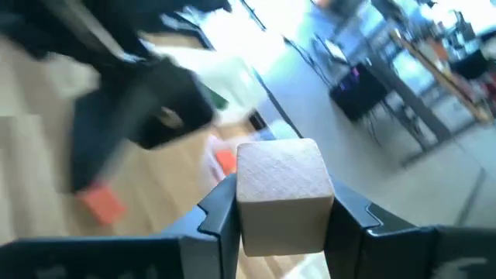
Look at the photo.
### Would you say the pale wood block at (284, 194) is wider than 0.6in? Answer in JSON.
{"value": true}

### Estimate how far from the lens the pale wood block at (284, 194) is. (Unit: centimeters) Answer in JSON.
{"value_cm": 8}

